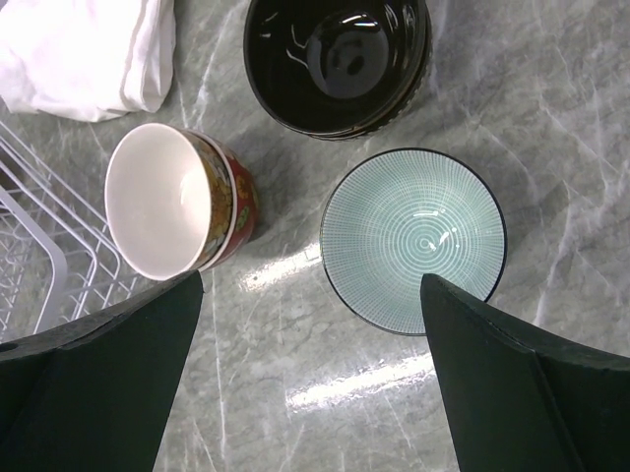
Input: camera to pixel <259, 147> distance pls
Output: Its depth is about 34.3 cm.
Input: Check the photo: how much farther is pixel <471, 56> than pixel <67, 338>?
Output: Pixel <471, 56> is 18.3 cm farther back.
Input: depth of pixel <119, 439>
Output: It's roughly 9.3 cm from the lens.
Input: As seen in the photo, which lies farther from the camera: pixel <53, 428> or pixel <464, 442>?
Output: Pixel <464, 442>, I'd say.
Input: I'd like the distance from the camera to pixel <495, 318>.
Output: It's roughly 9.7 cm from the lens.
